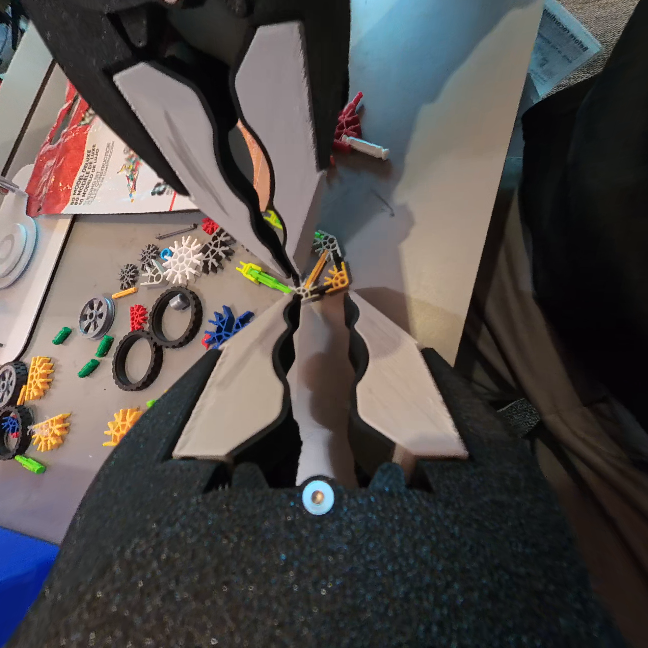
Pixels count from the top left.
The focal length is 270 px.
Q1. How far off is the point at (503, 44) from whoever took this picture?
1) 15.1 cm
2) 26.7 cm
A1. 1) 15.1 cm

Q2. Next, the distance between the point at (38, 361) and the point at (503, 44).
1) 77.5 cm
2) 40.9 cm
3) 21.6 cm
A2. 2) 40.9 cm

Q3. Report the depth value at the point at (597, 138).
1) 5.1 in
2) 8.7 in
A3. 1) 5.1 in

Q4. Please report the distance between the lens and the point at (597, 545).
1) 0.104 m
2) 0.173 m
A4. 2) 0.173 m

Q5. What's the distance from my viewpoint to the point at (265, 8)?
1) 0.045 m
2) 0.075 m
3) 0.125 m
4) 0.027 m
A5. 2) 0.075 m

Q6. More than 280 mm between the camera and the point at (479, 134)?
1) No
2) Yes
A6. 1) No

